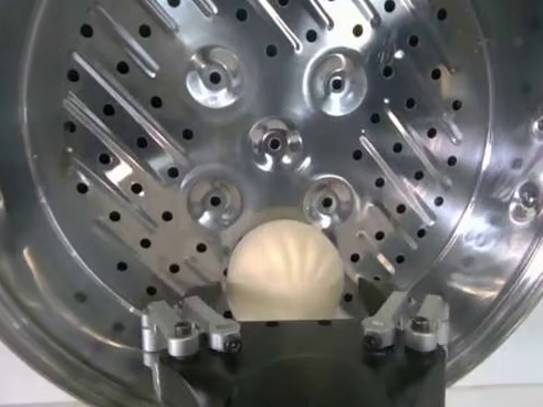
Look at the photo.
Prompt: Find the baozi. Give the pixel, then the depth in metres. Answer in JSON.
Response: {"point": [285, 271], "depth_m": 0.232}

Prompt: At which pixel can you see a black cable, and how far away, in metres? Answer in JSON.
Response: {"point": null, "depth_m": null}

